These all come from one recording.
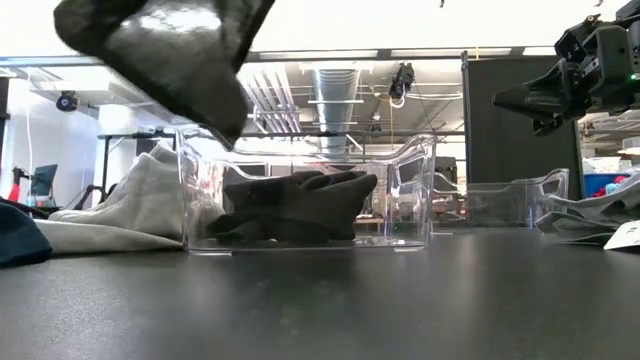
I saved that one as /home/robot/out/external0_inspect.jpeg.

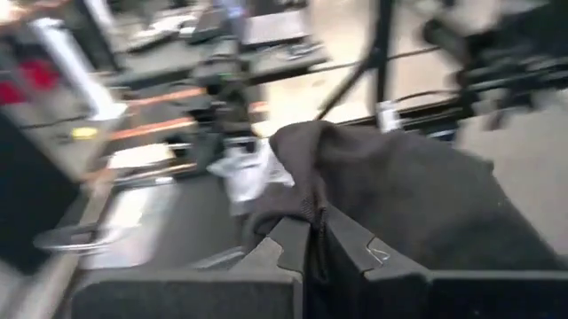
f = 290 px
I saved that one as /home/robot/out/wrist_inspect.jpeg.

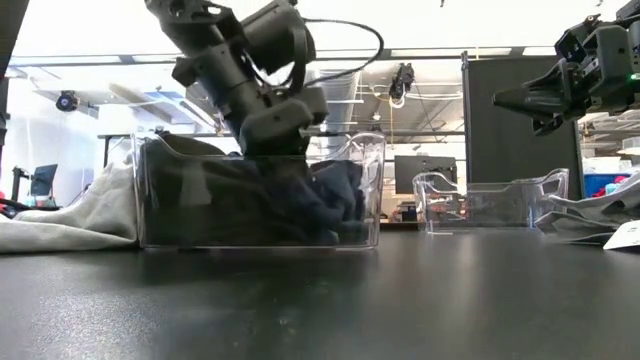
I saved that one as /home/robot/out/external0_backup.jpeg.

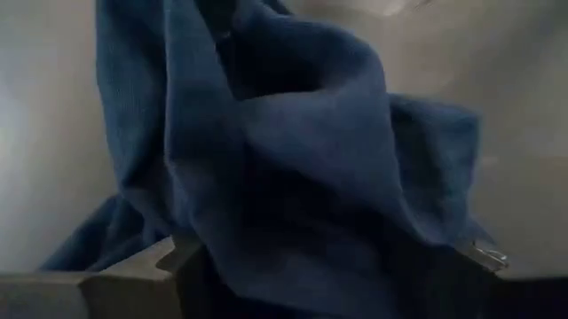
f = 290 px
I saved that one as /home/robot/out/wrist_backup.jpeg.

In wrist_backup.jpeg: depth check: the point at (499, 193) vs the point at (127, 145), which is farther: point at (499, 193)
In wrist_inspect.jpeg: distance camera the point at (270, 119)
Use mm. 909
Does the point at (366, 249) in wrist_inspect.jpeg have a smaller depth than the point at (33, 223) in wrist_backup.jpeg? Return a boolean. true
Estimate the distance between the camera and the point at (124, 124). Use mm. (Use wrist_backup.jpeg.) 104
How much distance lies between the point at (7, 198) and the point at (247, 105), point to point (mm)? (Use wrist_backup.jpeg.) 134
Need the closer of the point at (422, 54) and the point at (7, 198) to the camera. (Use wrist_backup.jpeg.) point at (7, 198)
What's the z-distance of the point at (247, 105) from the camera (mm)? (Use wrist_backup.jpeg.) 99
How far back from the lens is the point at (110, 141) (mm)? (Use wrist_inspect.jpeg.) 2466
